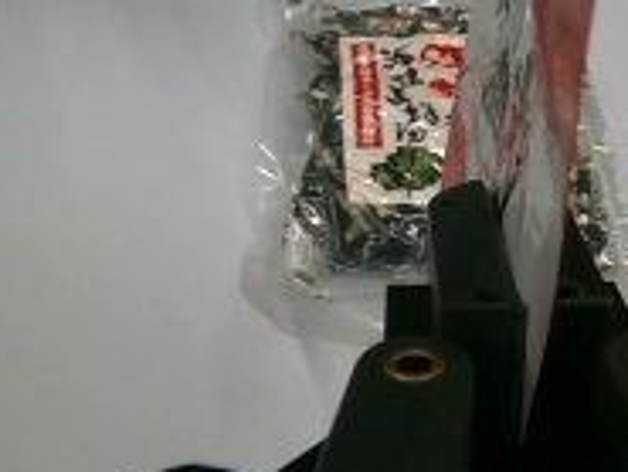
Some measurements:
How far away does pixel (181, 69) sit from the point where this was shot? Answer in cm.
40.8 cm.
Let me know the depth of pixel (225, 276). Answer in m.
0.334 m.
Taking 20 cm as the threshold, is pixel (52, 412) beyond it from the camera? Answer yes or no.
Yes.
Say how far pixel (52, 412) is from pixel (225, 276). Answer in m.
0.084 m.
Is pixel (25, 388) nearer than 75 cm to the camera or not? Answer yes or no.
Yes.
